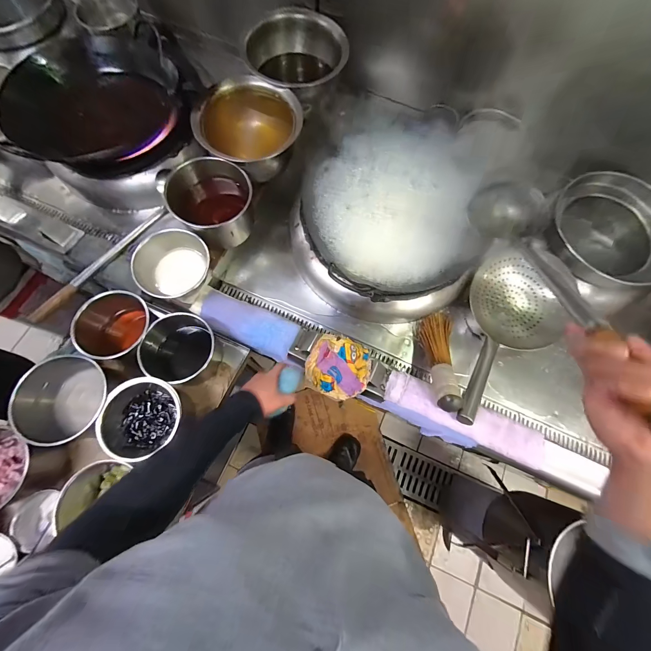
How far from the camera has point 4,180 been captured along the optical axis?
0.945m

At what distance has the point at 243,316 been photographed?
2.364 ft

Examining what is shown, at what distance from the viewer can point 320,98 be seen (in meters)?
0.825

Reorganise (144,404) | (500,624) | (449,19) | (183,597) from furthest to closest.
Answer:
(500,624) > (449,19) > (144,404) > (183,597)

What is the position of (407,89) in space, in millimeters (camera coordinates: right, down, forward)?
(310, -896, 1082)

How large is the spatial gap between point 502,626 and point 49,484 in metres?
1.711

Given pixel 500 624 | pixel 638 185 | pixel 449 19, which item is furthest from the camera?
pixel 500 624

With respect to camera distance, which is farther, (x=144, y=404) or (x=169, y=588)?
(x=144, y=404)

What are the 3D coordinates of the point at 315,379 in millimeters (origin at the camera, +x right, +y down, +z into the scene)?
(-22, 126, 664)

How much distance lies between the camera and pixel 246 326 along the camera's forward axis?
28.32 inches

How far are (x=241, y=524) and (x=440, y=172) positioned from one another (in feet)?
2.448

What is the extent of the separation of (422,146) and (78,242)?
92.2 cm

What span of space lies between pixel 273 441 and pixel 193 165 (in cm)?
115.8

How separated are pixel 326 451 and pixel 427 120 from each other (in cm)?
130.5

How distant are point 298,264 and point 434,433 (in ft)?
1.926

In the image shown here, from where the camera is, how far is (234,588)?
0.183m

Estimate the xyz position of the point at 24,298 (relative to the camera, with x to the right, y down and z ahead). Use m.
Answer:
(-1.301, -0.118, 1.232)

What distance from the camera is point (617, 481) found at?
0.865 ft

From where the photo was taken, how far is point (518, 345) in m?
0.725

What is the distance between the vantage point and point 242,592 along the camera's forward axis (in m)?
0.182

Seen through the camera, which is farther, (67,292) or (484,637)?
(484,637)

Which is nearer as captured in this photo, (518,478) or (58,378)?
(58,378)

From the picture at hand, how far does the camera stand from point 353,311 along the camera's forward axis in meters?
0.783
